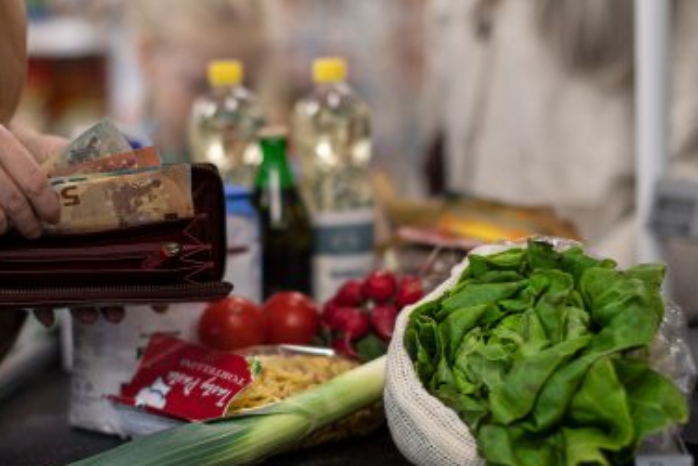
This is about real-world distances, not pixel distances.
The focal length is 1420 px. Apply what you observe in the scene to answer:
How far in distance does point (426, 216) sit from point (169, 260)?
100 cm

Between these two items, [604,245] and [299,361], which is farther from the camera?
[604,245]

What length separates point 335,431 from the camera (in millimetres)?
1535

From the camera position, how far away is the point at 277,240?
2162mm

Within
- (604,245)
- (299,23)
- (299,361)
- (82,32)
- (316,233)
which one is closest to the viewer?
(299,361)

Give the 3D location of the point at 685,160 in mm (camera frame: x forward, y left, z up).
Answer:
(3113, -735, 158)

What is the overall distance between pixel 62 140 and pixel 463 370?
0.70 metres

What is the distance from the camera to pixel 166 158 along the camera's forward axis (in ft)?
10.7

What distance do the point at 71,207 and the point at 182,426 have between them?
247mm

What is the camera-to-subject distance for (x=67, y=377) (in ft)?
6.62

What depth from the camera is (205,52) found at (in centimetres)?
377

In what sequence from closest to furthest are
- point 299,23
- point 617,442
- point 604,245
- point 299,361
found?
point 617,442 → point 299,361 → point 604,245 → point 299,23

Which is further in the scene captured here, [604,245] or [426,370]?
[604,245]

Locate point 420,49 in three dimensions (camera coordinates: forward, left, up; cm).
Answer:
(832, -42, 107)

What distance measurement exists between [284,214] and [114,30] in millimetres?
3133

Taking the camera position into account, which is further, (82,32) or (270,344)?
(82,32)

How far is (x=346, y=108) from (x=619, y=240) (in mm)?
759

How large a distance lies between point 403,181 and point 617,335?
4.96 metres

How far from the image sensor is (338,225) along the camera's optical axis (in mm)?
2124

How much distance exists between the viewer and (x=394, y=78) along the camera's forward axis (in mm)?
7651

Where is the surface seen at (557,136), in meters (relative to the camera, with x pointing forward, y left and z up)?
(3.28, -0.48, 0.22)

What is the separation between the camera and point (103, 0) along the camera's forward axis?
5.07 metres

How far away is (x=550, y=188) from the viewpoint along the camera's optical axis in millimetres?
3297
